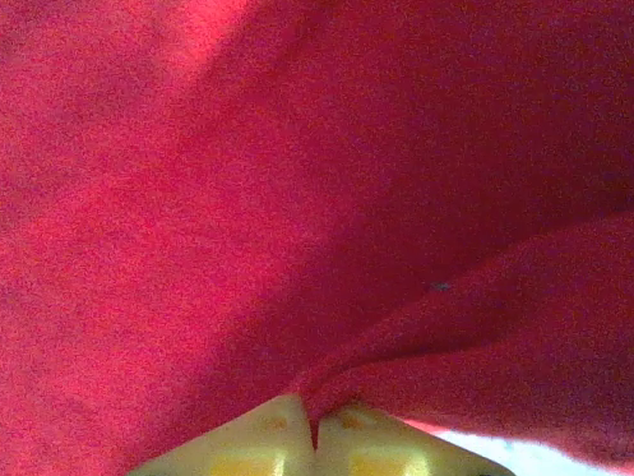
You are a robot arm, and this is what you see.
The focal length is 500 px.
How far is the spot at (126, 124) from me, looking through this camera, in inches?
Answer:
5.2 inches.
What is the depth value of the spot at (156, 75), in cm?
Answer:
12.4 centimetres.
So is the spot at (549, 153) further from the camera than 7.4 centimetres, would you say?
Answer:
Yes.
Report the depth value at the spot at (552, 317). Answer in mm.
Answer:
108 millimetres.
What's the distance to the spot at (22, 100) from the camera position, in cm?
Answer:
13.9 centimetres.
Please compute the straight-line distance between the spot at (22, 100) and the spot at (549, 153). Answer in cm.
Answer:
13.8 centimetres.
